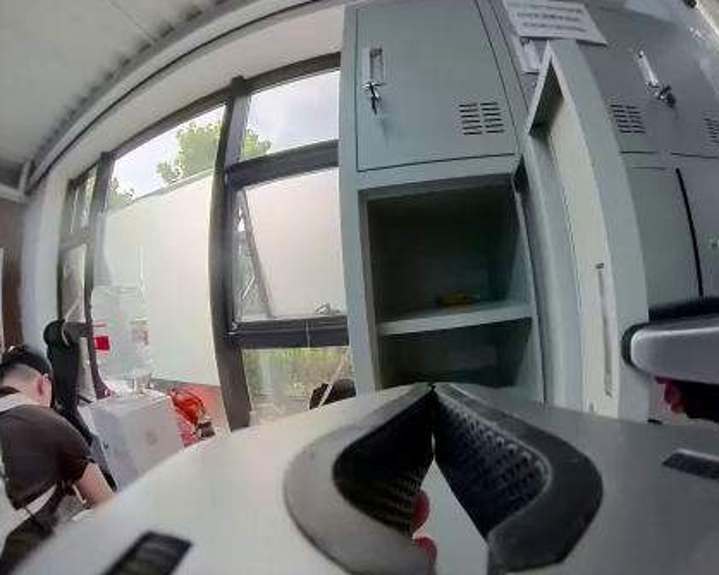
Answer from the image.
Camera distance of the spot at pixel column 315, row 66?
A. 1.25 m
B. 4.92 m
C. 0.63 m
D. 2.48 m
A
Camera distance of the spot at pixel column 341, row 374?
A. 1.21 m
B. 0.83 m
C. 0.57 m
A
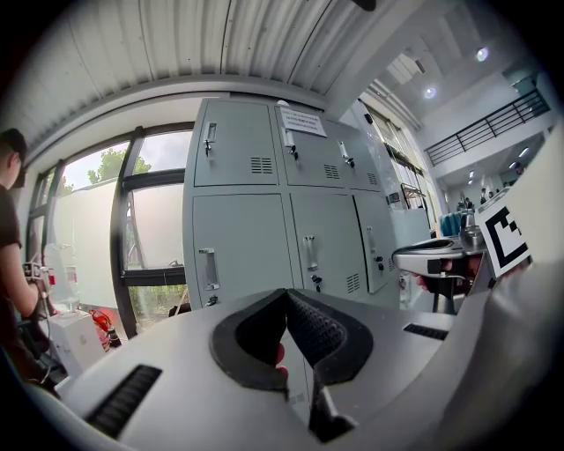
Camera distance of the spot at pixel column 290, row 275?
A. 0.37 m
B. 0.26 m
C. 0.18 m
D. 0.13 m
A
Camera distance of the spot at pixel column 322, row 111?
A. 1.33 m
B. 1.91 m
A
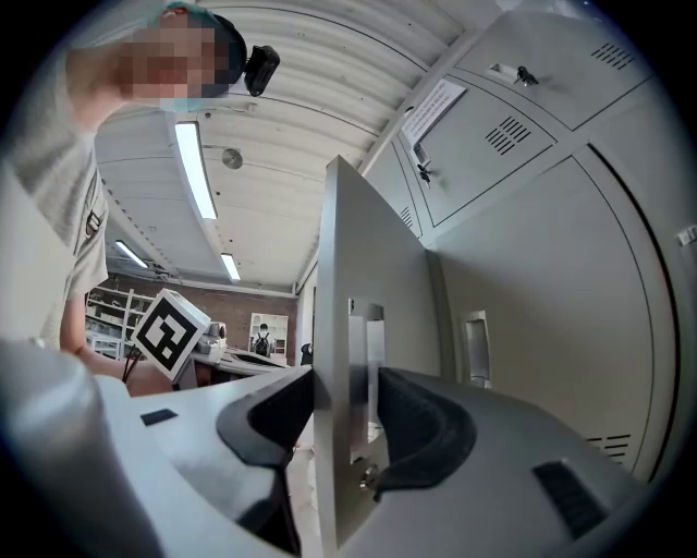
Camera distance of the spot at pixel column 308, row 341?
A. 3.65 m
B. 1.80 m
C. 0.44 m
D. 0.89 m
A
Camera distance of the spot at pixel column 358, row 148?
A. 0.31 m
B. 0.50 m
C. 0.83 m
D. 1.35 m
D
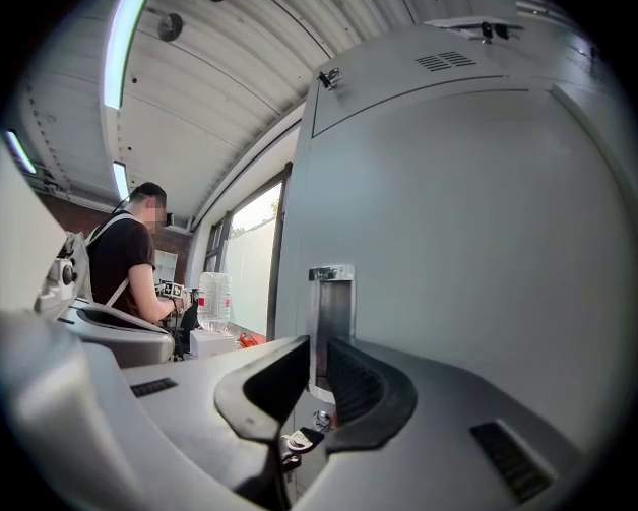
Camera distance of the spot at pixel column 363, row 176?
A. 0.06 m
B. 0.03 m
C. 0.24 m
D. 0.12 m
D
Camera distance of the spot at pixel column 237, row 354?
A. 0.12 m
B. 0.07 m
B
